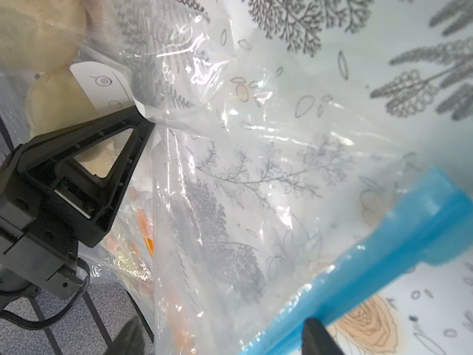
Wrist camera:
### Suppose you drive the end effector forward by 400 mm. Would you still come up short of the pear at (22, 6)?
No.

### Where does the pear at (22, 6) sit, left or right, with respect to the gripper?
Left.

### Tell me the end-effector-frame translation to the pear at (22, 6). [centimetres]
12.9 cm left, 7.0 cm up, 16.6 cm forward.

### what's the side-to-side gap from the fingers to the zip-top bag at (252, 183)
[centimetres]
1.6 cm right.

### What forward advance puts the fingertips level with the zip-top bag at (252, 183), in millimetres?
73 mm.

